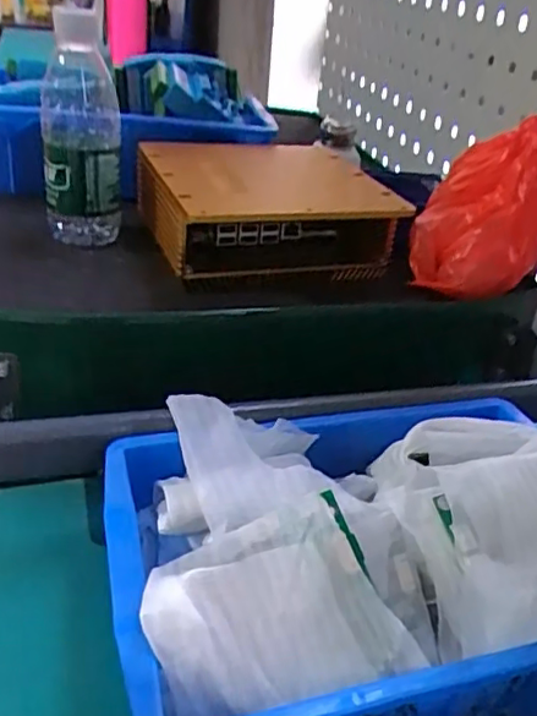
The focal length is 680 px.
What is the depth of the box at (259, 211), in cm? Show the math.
Edge pixels: (139, 211), (414, 211)
Physical span: about 23.9 cm
Span in the image = 414 - 139 = 275 px
Distance = focal length * physical span / span in the image = 680 * 23.9 / 275 = 59.1 cm
